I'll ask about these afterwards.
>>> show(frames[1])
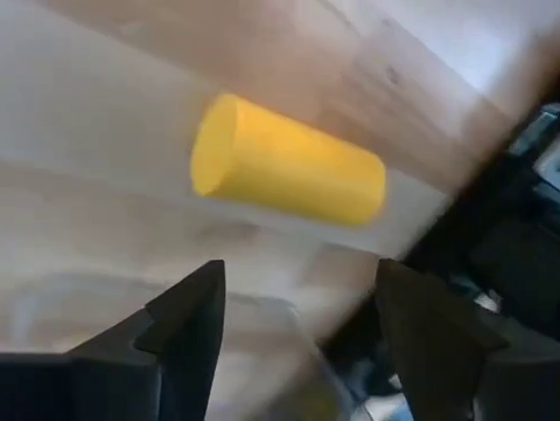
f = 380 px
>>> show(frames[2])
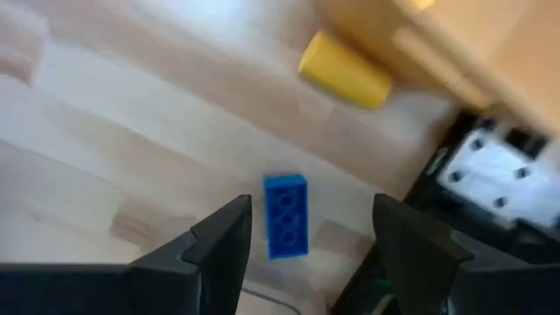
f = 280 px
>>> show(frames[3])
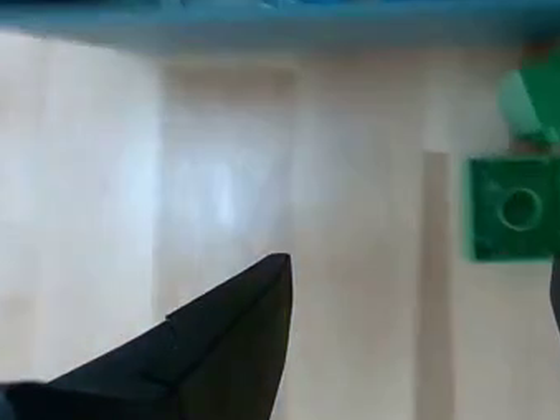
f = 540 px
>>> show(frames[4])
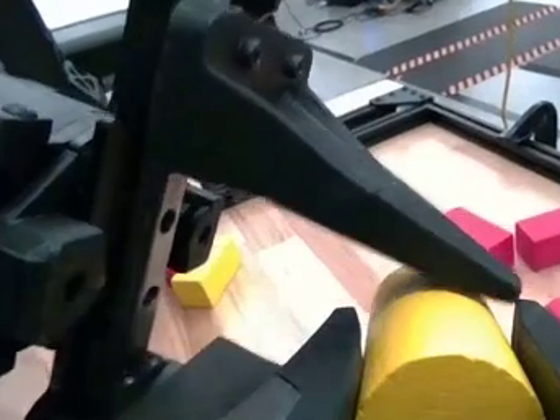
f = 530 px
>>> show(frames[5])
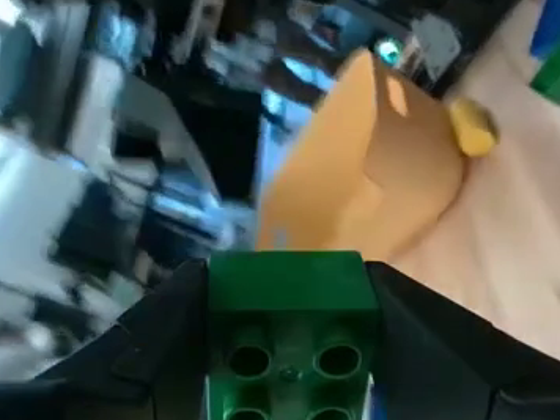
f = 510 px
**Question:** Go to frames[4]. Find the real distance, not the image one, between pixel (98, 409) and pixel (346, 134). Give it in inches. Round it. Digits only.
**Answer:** 3

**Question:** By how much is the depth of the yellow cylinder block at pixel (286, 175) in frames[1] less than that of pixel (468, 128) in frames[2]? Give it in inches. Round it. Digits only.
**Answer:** 5

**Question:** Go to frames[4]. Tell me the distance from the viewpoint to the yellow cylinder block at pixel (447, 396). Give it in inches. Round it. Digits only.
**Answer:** 3

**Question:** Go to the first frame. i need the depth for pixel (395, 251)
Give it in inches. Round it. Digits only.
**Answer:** 9

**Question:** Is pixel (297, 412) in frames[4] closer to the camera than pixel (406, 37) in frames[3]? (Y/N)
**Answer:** Y

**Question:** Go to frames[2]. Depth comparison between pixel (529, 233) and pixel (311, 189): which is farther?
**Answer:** pixel (311, 189)

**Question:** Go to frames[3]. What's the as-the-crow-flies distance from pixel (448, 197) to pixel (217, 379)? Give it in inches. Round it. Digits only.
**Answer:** 5

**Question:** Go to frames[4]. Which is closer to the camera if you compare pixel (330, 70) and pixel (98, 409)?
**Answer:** pixel (98, 409)

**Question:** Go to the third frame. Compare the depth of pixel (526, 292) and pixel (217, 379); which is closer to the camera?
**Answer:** pixel (217, 379)

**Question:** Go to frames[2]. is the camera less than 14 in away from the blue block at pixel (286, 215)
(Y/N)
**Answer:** Y

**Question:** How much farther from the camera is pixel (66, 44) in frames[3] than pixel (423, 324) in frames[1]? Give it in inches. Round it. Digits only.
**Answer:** 5

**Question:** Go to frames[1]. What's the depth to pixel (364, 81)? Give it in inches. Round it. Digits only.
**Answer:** 5

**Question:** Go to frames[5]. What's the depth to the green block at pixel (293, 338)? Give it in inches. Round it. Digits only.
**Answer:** 4

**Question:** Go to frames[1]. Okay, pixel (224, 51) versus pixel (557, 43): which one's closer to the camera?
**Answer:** pixel (224, 51)

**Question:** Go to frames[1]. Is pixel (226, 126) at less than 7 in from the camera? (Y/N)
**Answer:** Y

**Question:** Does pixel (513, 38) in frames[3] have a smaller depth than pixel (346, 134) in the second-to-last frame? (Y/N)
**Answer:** N

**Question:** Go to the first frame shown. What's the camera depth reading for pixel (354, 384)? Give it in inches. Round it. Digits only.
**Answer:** 10

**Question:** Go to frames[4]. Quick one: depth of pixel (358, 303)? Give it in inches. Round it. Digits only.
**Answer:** 16

